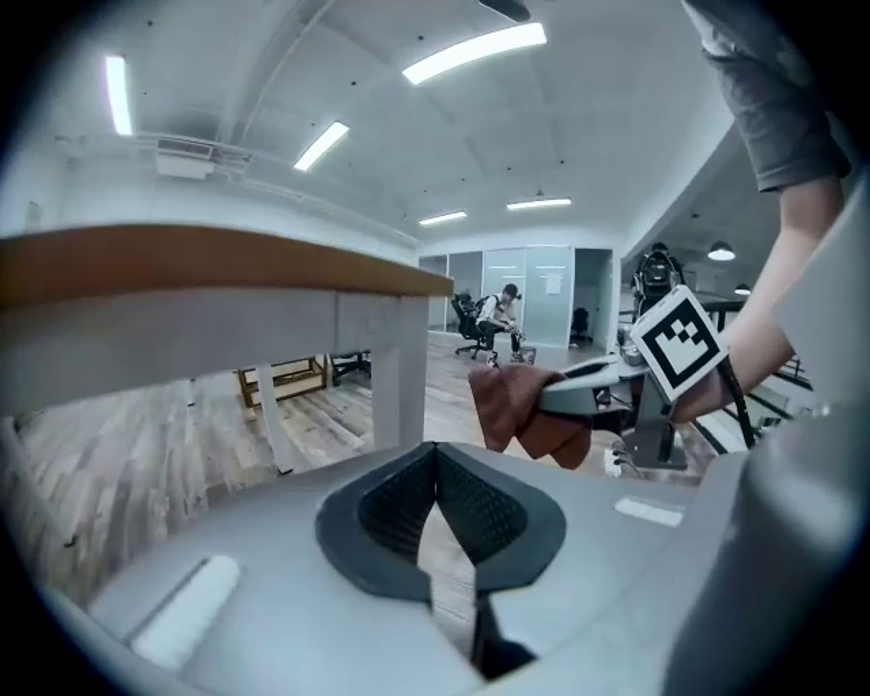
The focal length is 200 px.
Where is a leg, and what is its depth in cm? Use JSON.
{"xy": [400, 360], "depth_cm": 22.2}
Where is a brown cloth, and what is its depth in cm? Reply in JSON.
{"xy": [506, 392], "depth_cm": 22.0}
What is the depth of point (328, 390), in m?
1.605
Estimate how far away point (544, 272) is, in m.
4.316
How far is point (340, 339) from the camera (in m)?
0.149
